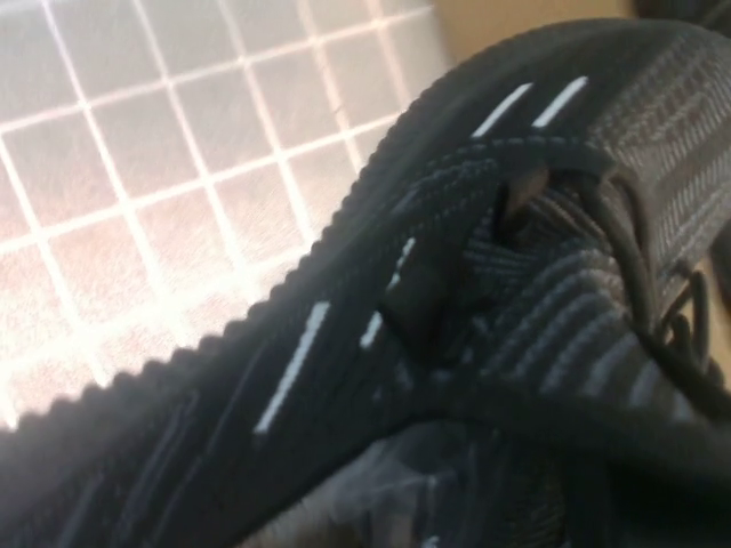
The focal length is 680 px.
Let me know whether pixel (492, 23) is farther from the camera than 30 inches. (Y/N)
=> N
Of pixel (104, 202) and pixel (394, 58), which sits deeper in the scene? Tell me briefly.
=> Pixel (394, 58) sits farther back.
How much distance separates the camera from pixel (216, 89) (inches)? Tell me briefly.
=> 13.3 inches, roughly.
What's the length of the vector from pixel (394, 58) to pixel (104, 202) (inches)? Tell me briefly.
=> The distance is about 6.7 inches.
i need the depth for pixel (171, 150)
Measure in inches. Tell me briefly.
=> About 13.0 inches.
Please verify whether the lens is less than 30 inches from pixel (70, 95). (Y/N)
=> Y
